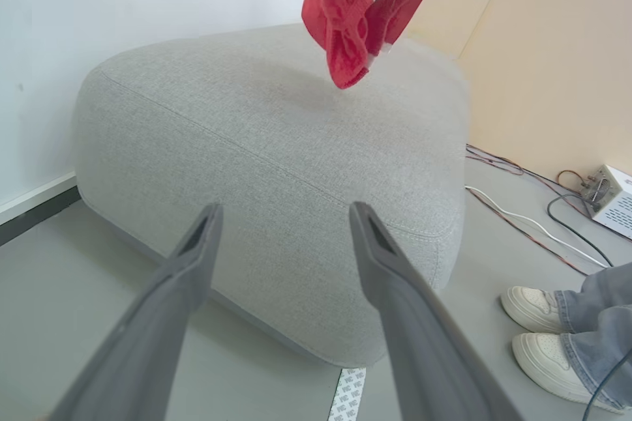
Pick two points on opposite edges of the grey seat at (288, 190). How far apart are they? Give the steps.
True span: about 51.0 cm
Endpoints: (75, 159), (462, 216)
Apparent span = sqrt((462 - 75)^2 + (216 - 159)^2) = 391 px
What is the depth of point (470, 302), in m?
0.662
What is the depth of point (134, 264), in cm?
53.8
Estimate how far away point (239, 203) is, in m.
0.353
